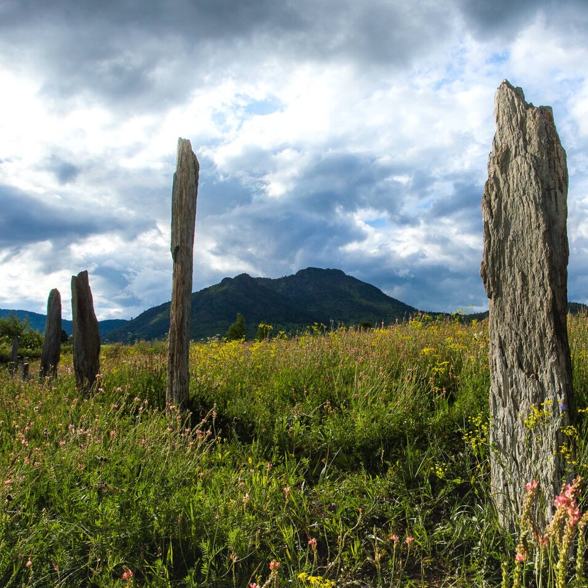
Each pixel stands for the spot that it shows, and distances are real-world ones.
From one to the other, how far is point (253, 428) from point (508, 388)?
10.0 ft

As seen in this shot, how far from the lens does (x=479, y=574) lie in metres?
2.95

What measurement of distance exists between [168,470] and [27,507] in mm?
1043

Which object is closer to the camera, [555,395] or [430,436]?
[555,395]

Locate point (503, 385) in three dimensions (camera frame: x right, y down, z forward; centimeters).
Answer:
(155, 69, 361)

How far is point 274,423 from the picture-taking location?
5.38 m

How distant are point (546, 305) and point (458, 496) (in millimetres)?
1733

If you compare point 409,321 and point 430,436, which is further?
point 409,321

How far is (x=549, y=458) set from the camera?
331cm

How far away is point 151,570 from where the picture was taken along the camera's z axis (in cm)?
286

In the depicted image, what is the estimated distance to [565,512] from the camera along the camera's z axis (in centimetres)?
154

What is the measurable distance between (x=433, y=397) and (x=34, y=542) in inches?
169

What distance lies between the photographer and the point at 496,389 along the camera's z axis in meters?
3.65

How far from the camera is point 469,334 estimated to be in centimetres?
813

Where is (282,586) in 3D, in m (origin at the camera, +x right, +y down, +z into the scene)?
(-0.07, 1.72, 2.76)

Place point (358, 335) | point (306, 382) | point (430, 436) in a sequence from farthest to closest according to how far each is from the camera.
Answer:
point (358, 335) > point (306, 382) > point (430, 436)

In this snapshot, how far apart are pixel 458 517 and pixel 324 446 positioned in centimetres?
157

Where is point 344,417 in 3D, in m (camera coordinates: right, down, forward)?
(0.54, 1.33, 5.15)

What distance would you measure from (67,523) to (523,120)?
428cm

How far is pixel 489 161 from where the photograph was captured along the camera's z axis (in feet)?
12.9

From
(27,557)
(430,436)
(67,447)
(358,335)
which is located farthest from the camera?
(358,335)

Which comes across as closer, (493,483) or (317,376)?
(493,483)

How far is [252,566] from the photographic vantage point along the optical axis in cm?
304
